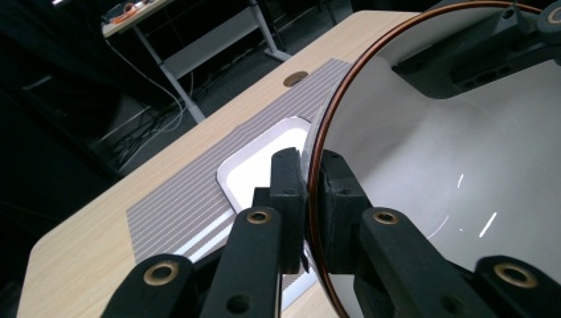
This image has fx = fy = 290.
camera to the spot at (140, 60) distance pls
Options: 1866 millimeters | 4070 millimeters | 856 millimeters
1866 millimeters

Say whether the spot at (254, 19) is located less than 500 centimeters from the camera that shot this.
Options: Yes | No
Yes

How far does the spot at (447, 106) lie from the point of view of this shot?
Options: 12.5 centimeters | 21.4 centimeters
12.5 centimeters

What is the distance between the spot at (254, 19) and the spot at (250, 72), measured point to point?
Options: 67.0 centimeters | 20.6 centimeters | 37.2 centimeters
37.2 centimeters

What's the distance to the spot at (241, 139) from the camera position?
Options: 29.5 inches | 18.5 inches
18.5 inches

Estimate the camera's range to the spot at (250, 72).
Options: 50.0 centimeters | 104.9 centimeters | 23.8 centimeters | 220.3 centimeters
220.3 centimeters

